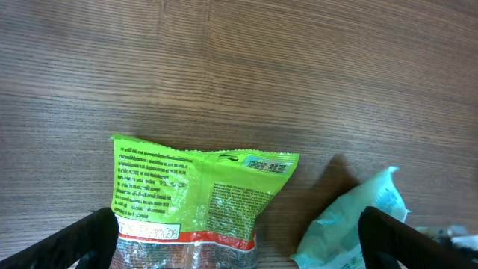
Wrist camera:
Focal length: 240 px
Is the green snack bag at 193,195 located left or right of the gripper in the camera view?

left

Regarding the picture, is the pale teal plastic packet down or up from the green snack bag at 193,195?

down

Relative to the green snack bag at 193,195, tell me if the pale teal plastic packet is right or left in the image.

right

